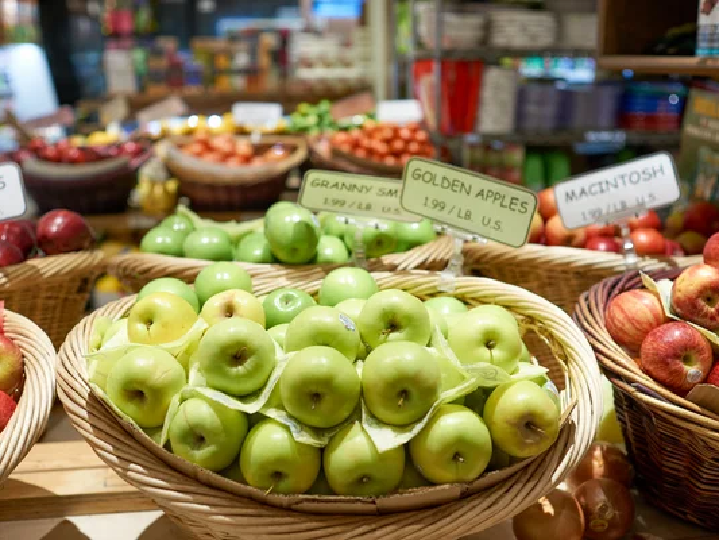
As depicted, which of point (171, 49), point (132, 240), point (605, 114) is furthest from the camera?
point (171, 49)

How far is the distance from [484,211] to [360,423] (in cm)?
55

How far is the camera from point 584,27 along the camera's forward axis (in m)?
3.79

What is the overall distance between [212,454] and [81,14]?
951cm

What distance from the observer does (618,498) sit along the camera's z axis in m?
1.16

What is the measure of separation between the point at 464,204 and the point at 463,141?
2495 millimetres

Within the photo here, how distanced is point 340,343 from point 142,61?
589 cm

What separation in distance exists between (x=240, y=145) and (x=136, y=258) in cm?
186

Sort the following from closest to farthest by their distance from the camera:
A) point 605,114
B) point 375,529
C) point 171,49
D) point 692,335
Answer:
point 375,529 < point 692,335 < point 605,114 < point 171,49

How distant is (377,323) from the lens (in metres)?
1.03

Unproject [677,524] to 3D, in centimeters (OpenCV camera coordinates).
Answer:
(53, 42, 122)

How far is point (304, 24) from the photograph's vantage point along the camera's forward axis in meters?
8.25

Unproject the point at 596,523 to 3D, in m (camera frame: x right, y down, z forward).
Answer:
(0.37, 0.40, 1.16)

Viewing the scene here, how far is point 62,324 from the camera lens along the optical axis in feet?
5.45

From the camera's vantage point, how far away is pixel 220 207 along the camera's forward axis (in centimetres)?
311

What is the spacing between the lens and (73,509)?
126 cm

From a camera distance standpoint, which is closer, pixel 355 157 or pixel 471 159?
pixel 355 157

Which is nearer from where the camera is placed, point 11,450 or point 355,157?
point 11,450

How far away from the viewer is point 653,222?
75.8 inches

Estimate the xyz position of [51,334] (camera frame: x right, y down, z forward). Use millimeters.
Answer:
(-695, 145, 1648)

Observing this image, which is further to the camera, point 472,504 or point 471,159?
point 471,159

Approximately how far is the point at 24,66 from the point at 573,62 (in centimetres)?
629

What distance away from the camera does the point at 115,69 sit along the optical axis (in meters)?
5.82
